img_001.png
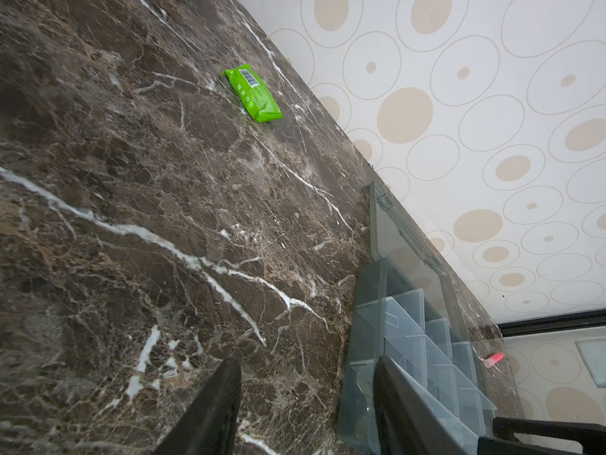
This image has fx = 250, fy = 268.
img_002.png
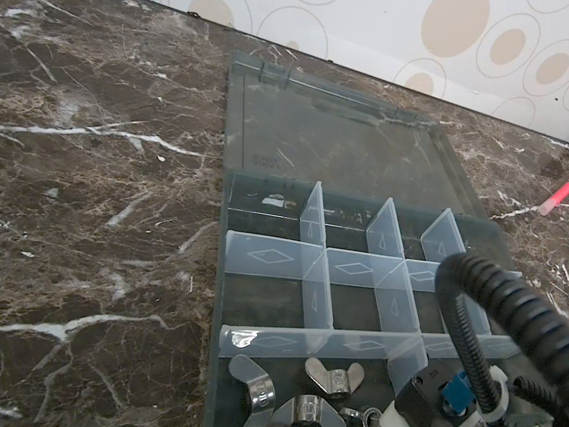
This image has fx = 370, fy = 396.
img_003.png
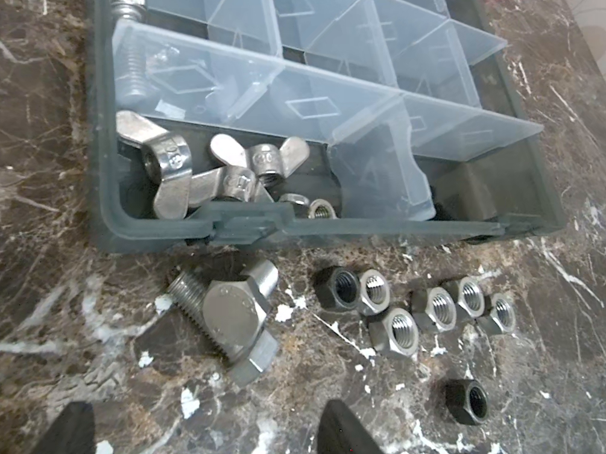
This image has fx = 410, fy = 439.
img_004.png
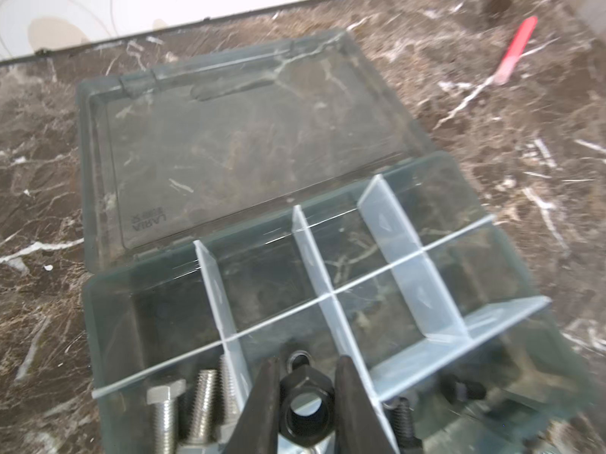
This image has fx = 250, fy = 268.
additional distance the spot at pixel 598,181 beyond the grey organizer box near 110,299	10.7 cm
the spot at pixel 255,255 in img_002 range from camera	29.4 cm
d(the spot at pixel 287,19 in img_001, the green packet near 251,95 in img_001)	23.9 cm
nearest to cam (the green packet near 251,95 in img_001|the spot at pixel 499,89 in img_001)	the green packet near 251,95 in img_001
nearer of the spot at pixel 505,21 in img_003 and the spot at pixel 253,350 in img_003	the spot at pixel 253,350 in img_003
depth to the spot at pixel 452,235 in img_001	66.9 cm
